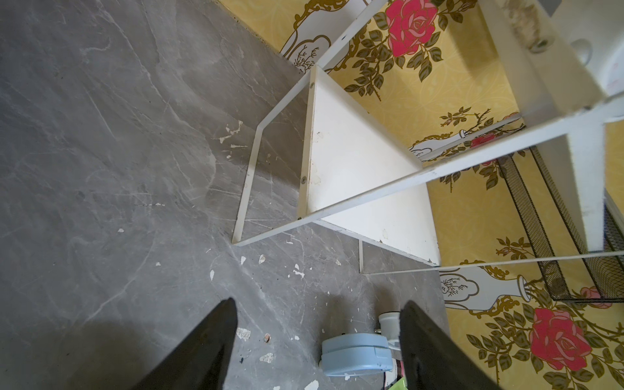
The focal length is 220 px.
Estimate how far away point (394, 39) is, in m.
0.507
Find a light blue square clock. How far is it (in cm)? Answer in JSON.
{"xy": [356, 352], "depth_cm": 29.1}
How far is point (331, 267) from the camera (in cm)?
41.6
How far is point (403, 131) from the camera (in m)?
0.758
